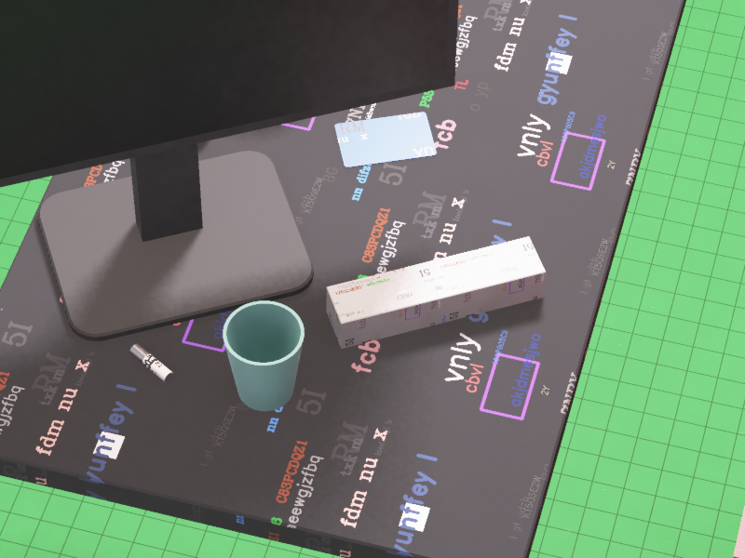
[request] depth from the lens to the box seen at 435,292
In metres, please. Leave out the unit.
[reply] 2.30
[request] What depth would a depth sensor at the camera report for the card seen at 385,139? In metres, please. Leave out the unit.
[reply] 2.45
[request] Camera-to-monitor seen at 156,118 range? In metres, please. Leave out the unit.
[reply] 2.23
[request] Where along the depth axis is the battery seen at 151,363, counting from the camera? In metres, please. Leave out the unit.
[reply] 2.28
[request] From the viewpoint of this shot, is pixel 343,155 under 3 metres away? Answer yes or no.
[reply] yes
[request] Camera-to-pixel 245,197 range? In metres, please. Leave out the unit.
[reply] 2.40
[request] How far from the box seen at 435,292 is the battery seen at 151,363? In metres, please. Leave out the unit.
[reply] 0.25
